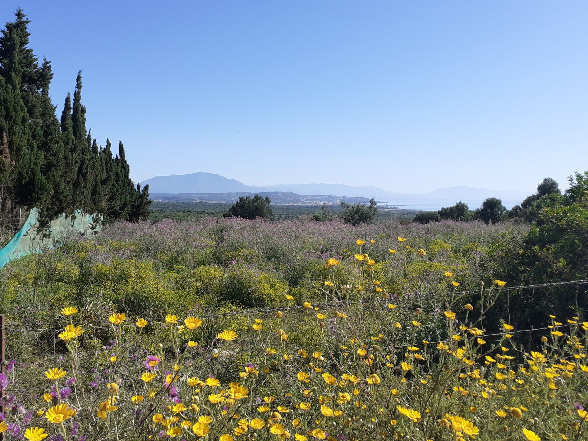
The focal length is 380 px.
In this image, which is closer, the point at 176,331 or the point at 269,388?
the point at 176,331

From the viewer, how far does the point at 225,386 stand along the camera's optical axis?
369 centimetres

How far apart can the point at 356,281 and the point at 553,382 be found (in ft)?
4.04

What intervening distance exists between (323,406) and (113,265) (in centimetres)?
651

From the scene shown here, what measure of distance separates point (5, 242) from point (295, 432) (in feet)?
40.2

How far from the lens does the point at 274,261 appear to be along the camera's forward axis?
9296mm

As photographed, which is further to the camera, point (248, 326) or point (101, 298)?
point (101, 298)

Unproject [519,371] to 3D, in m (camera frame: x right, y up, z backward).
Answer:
(1.49, -1.00, -2.52)

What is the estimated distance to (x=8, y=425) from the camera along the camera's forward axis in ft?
5.57

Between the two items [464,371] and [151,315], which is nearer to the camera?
[464,371]

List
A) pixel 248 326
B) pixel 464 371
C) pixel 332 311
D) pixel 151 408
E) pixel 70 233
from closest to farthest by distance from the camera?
pixel 151 408, pixel 464 371, pixel 332 311, pixel 248 326, pixel 70 233

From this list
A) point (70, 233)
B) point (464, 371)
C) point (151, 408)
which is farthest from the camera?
point (70, 233)

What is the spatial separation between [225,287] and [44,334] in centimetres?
288

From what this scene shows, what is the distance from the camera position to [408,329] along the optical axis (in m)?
3.66

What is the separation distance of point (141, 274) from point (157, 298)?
1142mm

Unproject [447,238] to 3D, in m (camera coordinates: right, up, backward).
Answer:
(4.92, -0.59, -12.31)

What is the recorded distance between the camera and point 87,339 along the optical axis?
188 inches

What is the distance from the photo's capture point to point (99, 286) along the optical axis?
6320mm

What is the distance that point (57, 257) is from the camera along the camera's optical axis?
863cm

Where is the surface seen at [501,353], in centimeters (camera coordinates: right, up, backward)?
(244, -157, -448)

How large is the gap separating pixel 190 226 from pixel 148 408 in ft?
37.8

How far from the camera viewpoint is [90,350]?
4.22 meters

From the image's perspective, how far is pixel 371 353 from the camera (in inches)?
90.3
